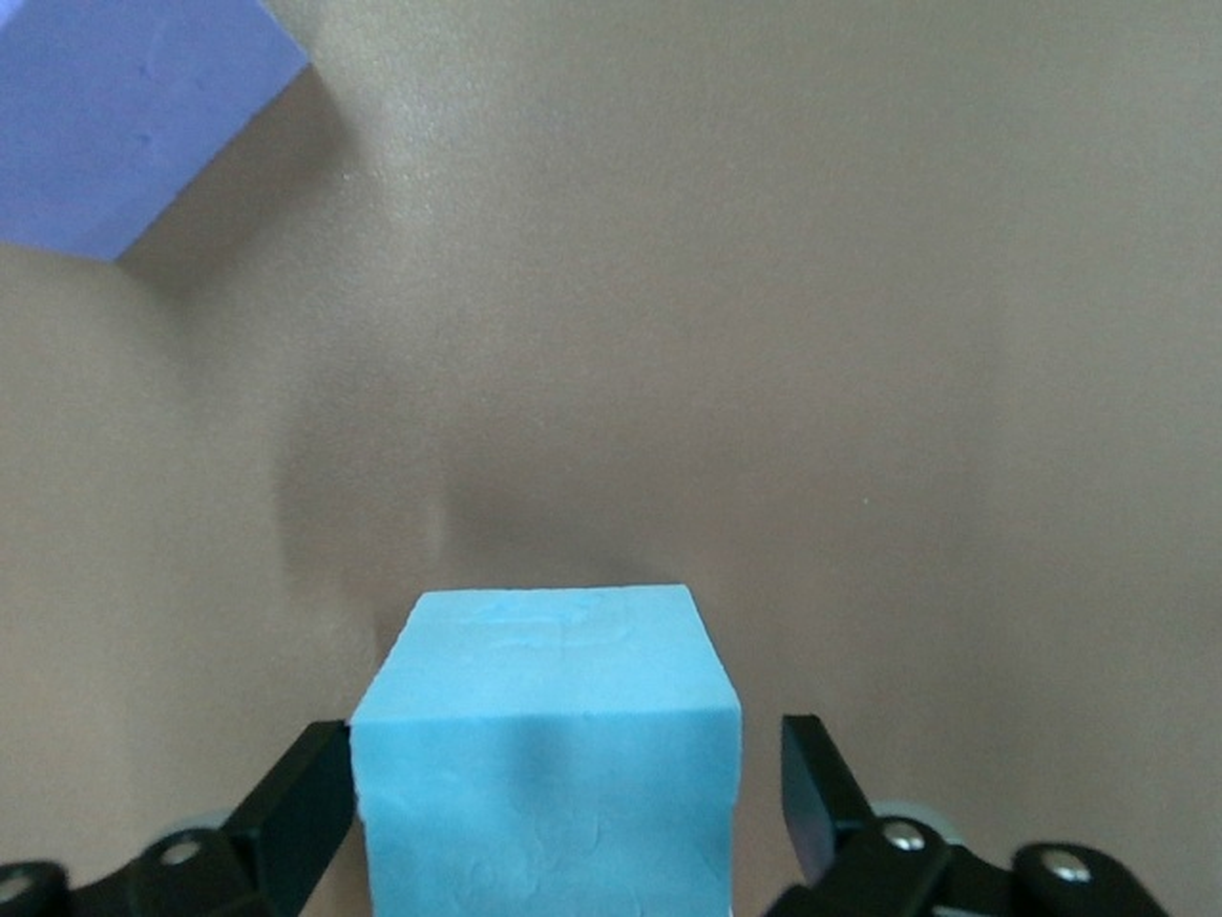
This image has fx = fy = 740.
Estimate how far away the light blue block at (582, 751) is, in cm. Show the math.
Actual size ≈ 5.9 cm
Edge pixels: (354, 751), (739, 751)
Apparent size = 739 - 354 = 385 px
Distance from the camera = focal length × actual size / apparent size = 740 × 5.9 / 385 = 11.3 cm
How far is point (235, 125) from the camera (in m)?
0.147
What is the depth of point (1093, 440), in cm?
17.0
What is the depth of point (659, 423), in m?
0.165
